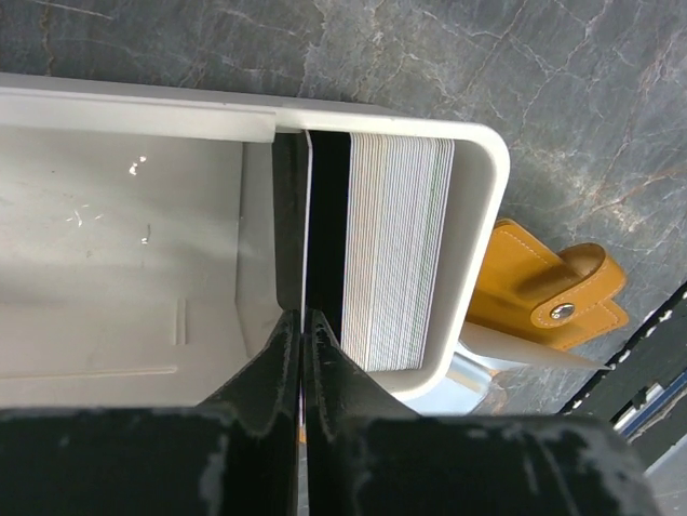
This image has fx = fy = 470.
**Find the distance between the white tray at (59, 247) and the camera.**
0.168m

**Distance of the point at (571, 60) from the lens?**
0.195m

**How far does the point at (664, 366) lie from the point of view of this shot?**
0.314m

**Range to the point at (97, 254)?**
0.172m

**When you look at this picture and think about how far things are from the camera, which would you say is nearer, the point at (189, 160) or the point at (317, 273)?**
the point at (317, 273)

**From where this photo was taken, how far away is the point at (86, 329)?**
0.164m

